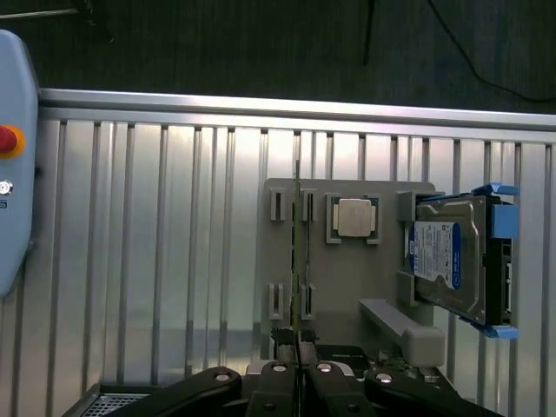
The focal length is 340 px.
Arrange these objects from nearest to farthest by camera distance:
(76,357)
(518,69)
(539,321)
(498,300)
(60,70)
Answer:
1. (498,300)
2. (76,357)
3. (539,321)
4. (60,70)
5. (518,69)

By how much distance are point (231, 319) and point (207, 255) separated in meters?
0.081

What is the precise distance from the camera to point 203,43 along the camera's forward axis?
1267 millimetres

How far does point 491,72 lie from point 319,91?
27.53 inches

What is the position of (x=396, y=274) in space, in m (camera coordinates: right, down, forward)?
(0.143, 0.075, 0.408)

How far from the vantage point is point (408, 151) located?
0.423m

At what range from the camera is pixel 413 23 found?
1326mm

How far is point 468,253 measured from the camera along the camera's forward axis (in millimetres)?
280

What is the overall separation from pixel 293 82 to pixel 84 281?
1.086m

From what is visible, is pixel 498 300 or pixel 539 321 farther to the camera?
pixel 539 321

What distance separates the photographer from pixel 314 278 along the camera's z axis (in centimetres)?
40.2

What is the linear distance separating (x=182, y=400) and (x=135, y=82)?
1.362 meters

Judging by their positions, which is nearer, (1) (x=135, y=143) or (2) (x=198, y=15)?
(1) (x=135, y=143)

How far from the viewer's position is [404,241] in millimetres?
409

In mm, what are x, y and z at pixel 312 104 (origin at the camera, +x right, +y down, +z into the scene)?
(43, -132, 417)

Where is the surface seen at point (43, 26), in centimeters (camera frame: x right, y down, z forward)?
(-86.2, -68.5, 124.5)

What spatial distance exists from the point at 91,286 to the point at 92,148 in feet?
0.536

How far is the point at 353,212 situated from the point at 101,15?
4.451 feet

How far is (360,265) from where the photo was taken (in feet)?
1.330

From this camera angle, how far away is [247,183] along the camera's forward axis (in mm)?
410

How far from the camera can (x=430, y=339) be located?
0.269m

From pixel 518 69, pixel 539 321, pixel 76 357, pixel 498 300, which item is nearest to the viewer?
pixel 498 300

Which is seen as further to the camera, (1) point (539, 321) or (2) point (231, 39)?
(2) point (231, 39)
